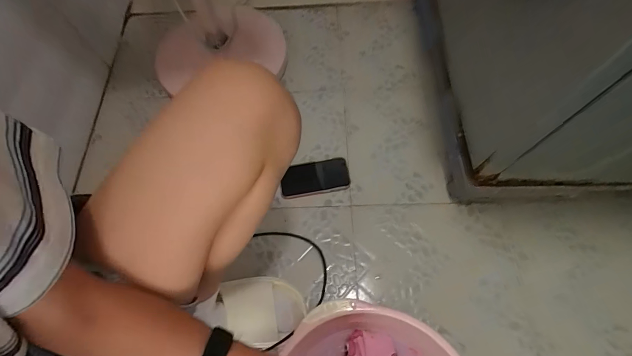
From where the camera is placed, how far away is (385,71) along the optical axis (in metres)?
0.795

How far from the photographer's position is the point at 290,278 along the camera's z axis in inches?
24.02

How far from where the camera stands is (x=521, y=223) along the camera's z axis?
0.634 metres

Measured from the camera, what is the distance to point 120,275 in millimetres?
314

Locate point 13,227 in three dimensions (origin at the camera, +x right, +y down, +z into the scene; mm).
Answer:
(-188, 31, 200)

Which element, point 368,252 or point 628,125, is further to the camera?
point 368,252

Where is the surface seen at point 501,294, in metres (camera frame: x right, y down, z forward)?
(0.338, 0.211, 0.584)

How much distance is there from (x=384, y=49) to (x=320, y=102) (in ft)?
0.726

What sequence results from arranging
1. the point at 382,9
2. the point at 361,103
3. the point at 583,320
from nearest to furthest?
1. the point at 583,320
2. the point at 361,103
3. the point at 382,9

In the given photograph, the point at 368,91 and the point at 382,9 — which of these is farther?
the point at 382,9

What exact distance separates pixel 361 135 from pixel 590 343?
0.546 meters

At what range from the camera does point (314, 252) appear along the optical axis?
2.055ft

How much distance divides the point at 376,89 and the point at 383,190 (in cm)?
25.5

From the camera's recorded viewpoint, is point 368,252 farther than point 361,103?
No

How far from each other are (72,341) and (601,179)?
766 mm

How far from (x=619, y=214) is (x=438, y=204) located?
34.5cm

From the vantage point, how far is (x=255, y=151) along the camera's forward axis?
0.320 m

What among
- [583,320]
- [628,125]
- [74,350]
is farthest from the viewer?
[583,320]

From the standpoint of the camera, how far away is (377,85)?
776 mm

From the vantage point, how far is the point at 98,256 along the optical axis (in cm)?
31.1

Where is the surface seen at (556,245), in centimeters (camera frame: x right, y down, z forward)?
(45.7, 12.8, 61.1)

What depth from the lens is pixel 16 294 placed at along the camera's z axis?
0.217 m

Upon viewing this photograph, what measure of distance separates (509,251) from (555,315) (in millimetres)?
123
